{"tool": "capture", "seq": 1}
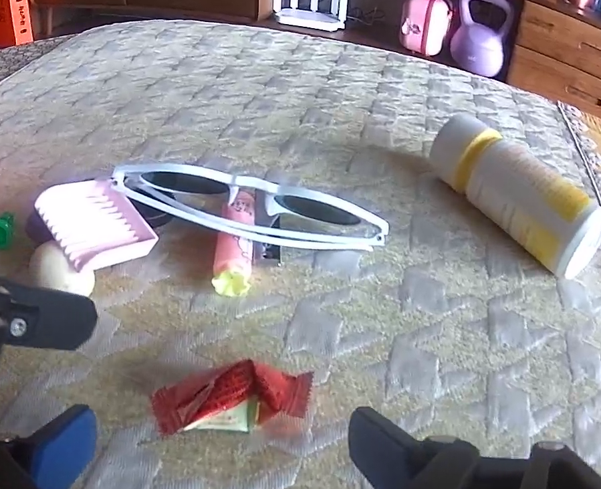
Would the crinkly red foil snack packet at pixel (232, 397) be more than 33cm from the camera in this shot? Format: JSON {"estimate": false}
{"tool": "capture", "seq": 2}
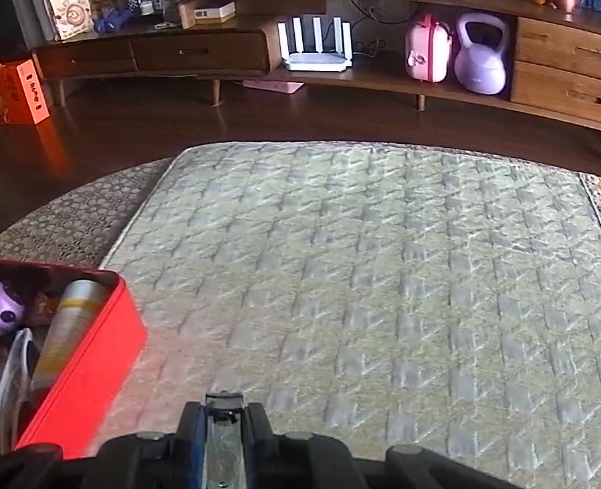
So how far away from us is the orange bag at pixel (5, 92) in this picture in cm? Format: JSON {"estimate_cm": 195.8}
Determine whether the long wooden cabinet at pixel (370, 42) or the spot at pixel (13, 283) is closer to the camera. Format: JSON {"estimate": "spot at pixel (13, 283)"}
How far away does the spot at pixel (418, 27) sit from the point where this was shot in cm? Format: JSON {"estimate_cm": 149.5}
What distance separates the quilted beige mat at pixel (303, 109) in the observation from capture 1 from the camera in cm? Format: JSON {"estimate_cm": 35.7}
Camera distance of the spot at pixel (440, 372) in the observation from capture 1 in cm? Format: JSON {"estimate_cm": 19.1}
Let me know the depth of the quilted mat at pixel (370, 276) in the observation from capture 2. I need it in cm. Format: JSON {"estimate_cm": 43.2}
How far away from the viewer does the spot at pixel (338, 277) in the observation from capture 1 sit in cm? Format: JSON {"estimate_cm": 22.7}
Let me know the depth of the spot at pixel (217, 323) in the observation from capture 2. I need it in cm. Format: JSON {"estimate_cm": 39.6}
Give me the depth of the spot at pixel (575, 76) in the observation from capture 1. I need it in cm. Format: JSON {"estimate_cm": 125.7}
